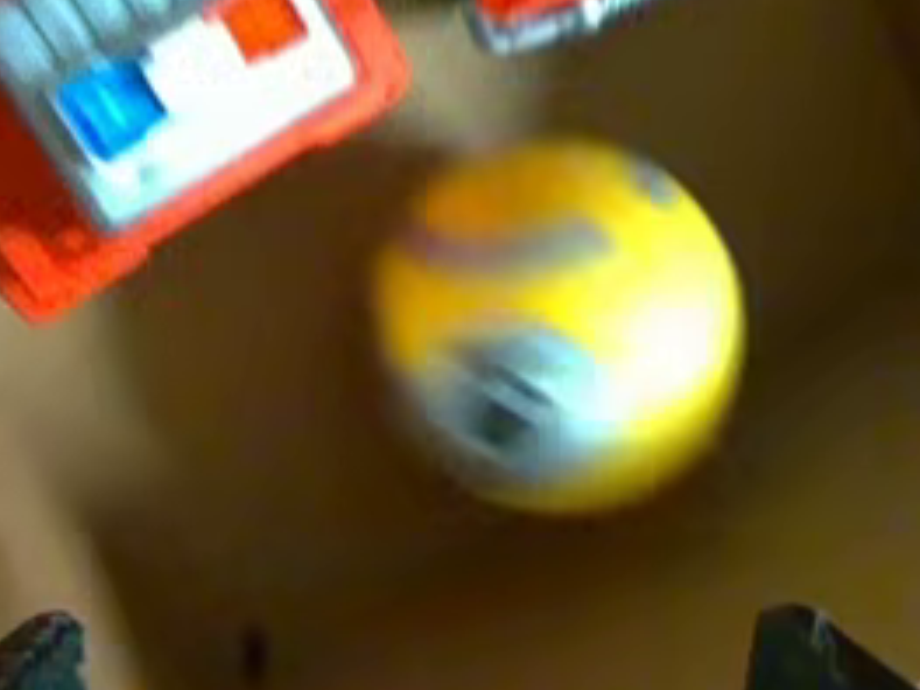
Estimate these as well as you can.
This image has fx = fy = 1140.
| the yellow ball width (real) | 55 mm |
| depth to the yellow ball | 168 mm |
